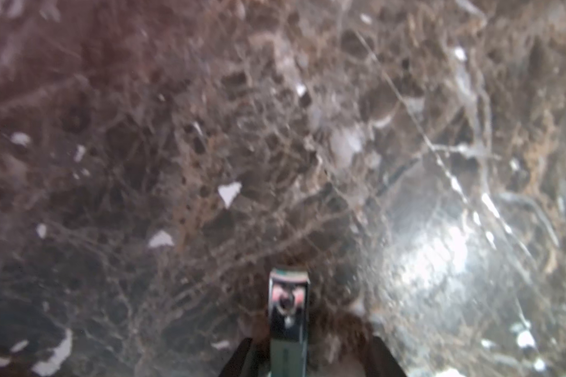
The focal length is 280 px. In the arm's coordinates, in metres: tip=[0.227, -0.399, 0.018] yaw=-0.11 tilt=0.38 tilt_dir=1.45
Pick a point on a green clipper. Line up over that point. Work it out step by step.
Green clipper: pixel (286, 349)
Spot straight below the gripper: (309, 352)
Offset right in the image ≈ -0.007 m
Offset up in the image ≈ 0.005 m
Image right, in the arm's axes = (cos(yaw), sin(yaw)) = (cos(-0.11), sin(-0.11)) = (0.994, -0.110)
Image up, in the arm's axes = (-sin(yaw), cos(yaw)) = (0.110, 0.994)
Move = offset right × image right + offset up × image up = -0.007 × (0.994, -0.110) + 0.005 × (0.110, 0.994) = (-0.006, 0.006) m
Target = tip + move = (0.227, -0.399) + (-0.006, 0.006) = (0.221, -0.393) m
Length of the move = √((-0.006)² + 0.006²) = 0.008 m
Lined up already (within 0.02 m)? 0.008 < 0.02, so yes
